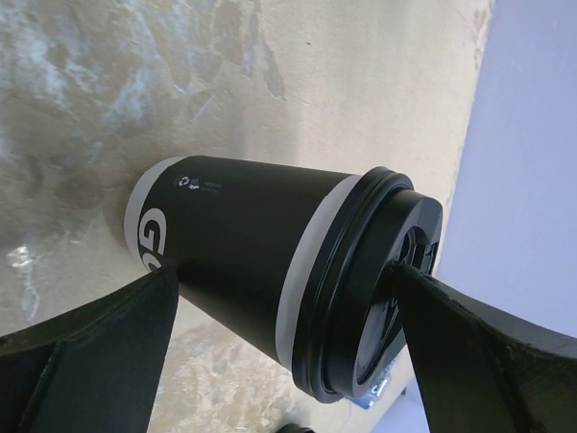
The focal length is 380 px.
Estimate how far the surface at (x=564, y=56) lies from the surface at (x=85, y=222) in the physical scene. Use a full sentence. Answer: The Euclidean distance from the surface at (x=85, y=222) to the surface at (x=564, y=56) measures 50.7cm.
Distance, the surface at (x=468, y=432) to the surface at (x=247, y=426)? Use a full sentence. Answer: Between the surface at (x=468, y=432) and the surface at (x=247, y=426), the distance is 27.7cm.
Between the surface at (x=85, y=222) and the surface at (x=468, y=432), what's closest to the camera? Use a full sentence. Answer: Looking at the surface at (x=85, y=222) and the surface at (x=468, y=432), what sits nearer the lens is the surface at (x=468, y=432).
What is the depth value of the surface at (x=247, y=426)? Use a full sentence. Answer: The surface at (x=247, y=426) lies at roughly 31.9cm from the camera.
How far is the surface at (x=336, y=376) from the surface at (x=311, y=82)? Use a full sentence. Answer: Measured in 3D, the distance from the surface at (x=336, y=376) to the surface at (x=311, y=82) is 19.7cm.
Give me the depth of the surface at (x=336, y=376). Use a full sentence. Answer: The z-distance from the camera to the surface at (x=336, y=376) is 11.1cm.
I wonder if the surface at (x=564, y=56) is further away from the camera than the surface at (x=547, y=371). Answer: Yep
